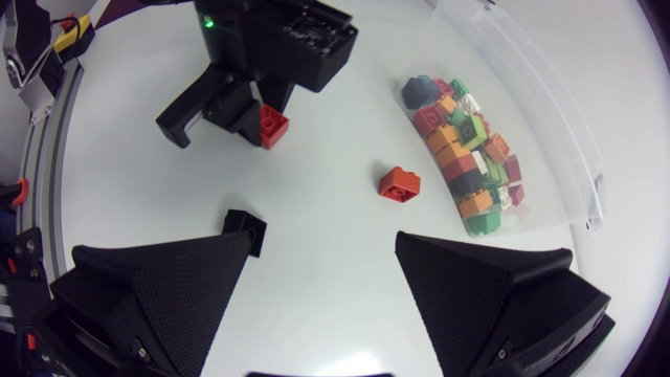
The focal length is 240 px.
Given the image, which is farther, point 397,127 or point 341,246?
point 397,127

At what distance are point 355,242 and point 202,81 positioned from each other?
0.19 metres

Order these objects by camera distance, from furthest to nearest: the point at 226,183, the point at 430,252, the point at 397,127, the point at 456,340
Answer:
the point at 397,127 > the point at 226,183 > the point at 430,252 > the point at 456,340

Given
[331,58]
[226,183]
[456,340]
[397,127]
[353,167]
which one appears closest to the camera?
[456,340]

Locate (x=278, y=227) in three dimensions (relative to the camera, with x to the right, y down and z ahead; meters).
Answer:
(-0.042, 0.046, 0.208)

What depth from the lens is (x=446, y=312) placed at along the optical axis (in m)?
0.06

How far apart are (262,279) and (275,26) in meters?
0.19

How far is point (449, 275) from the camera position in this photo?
0.202ft

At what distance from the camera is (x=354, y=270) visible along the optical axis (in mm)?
209

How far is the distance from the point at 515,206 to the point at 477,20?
17.9 cm

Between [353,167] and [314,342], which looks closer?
[314,342]

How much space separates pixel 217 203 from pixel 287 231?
2.75 inches

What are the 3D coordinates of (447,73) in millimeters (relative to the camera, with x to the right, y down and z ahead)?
(130, -110, 214)

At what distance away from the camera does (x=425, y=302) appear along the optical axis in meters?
0.07

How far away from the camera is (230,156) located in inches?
8.74

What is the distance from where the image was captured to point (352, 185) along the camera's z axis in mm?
241

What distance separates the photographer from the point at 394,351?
183 millimetres

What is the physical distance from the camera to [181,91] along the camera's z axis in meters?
0.23

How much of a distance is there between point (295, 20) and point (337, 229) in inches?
6.98

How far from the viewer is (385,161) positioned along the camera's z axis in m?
0.26

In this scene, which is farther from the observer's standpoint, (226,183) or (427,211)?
(427,211)

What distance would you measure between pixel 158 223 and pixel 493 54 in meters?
0.34

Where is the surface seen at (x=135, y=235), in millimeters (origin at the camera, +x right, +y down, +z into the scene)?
(-180, 56, 168)
